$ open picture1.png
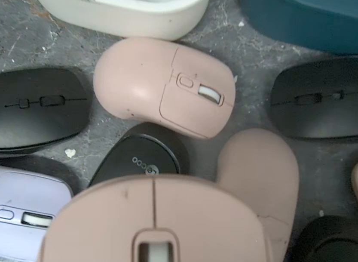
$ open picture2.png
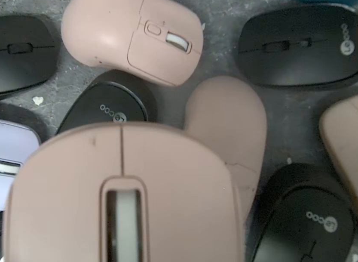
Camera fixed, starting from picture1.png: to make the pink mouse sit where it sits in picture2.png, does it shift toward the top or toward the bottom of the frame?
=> toward the top
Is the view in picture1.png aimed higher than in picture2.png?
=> yes
